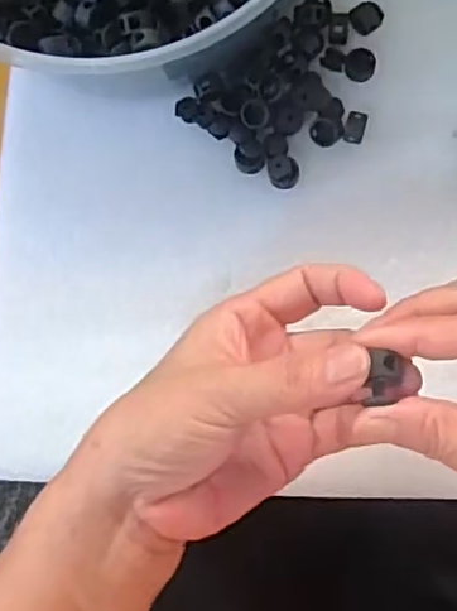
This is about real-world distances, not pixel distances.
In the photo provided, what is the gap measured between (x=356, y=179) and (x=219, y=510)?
202 millimetres

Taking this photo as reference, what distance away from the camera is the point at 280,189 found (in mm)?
405

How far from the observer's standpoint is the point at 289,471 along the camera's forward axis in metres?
0.312

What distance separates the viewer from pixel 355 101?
403 mm

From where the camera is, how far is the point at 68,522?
0.935 ft

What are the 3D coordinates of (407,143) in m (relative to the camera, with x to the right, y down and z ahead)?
(0.103, -0.094, 0.399)

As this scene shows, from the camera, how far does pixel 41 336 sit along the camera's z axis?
0.408 m

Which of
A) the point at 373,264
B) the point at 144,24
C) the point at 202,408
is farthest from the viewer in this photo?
the point at 373,264

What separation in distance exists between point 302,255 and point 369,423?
160 mm

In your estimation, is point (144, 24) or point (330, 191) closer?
point (144, 24)

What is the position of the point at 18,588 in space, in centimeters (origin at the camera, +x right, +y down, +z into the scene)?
(-8.1, 10.8, 28.9)

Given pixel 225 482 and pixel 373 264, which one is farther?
pixel 373 264

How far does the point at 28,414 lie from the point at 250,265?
0.487 feet

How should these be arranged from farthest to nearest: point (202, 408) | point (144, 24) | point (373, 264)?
1. point (373, 264)
2. point (144, 24)
3. point (202, 408)

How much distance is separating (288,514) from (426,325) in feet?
0.887

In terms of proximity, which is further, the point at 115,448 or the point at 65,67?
the point at 65,67

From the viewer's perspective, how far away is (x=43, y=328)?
409 mm

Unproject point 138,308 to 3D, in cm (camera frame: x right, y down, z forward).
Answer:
(-5.1, 0.0, 40.9)

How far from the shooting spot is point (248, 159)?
399mm

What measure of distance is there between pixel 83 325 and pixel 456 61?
0.869ft

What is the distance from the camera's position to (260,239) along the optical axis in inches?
15.96

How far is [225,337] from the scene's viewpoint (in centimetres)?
30.0
